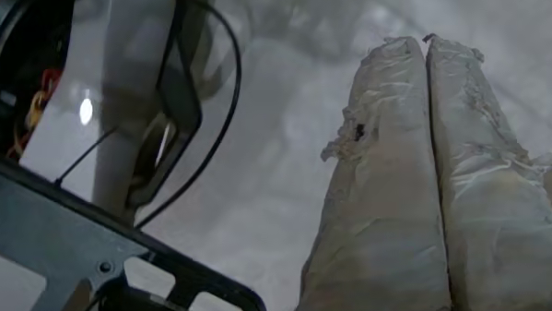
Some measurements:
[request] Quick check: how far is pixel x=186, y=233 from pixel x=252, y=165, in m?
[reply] 0.132 m
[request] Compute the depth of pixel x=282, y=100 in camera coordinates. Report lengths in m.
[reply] 0.775 m
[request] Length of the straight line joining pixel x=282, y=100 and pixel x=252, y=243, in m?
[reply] 0.212 m
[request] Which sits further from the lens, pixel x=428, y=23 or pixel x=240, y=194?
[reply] pixel x=240, y=194
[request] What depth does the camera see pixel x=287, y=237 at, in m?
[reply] 0.859 m
